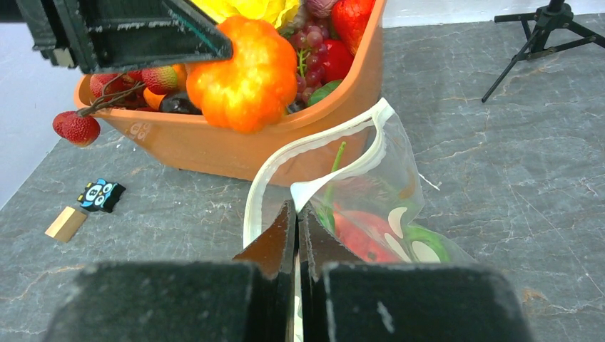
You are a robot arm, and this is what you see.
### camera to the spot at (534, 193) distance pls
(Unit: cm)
~33.6 centimeters

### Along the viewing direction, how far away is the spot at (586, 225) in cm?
~30.6 centimeters

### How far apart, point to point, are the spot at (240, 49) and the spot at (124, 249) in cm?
~37.9 centimeters

